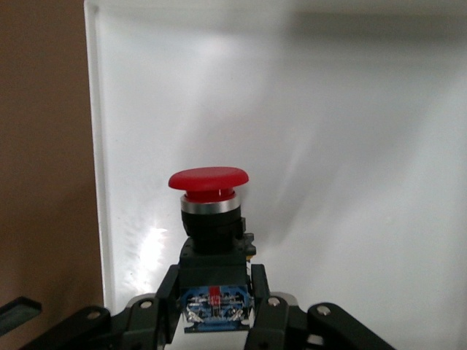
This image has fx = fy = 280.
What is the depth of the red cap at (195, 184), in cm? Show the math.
Physical size ≈ 3.6 cm
Edges: (168, 184), (241, 184)
Size in the image = 241 − 168 = 73 px
Depth = focal length × physical size / size in the image = 280 × 3.6 / 73 = 13.8 cm
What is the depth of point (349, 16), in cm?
18.1
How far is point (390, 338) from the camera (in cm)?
23.5
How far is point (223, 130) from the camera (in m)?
0.199
